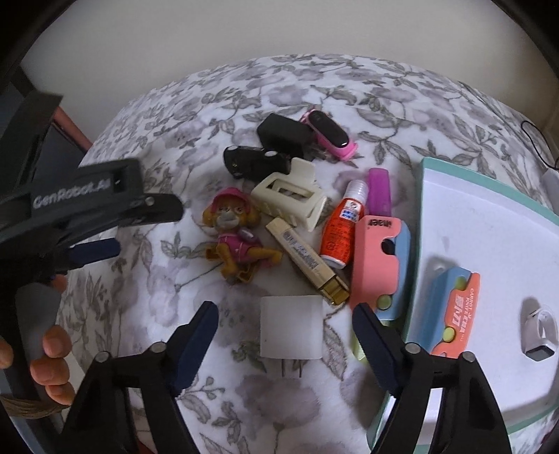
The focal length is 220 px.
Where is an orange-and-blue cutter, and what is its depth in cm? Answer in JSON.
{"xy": [454, 311], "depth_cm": 10.7}
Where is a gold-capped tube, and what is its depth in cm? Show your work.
Location: (307, 260)
Opposite edges: (269, 222), (345, 301)
Size in pixels = √((345 − 269)² + (301 − 222)²) = 110 px
Physical size ≈ 8.1 cm
Depth = focal length × physical size / size in pixels = 220 × 8.1 / 110 = 16.2 cm
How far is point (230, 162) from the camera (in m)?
0.200
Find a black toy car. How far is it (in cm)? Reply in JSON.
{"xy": [255, 161], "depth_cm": 18.3}
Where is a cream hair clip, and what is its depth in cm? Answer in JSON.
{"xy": [288, 194], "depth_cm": 16.7}
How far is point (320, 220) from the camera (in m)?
0.178
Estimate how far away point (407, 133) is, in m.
0.188
